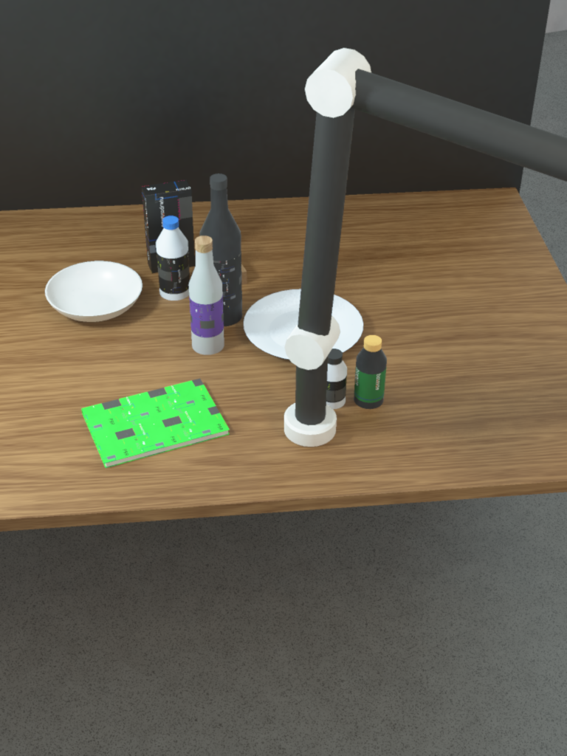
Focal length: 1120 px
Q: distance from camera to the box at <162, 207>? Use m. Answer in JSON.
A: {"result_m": 2.20}
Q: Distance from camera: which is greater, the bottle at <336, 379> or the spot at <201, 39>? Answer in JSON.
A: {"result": "spot at <201, 39>"}
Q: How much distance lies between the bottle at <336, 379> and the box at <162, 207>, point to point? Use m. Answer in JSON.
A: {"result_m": 0.55}
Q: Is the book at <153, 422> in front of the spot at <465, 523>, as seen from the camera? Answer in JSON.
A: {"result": true}
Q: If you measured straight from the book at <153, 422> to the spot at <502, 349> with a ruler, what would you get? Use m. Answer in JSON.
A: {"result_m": 0.67}
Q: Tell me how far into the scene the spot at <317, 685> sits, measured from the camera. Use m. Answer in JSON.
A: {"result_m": 2.40}
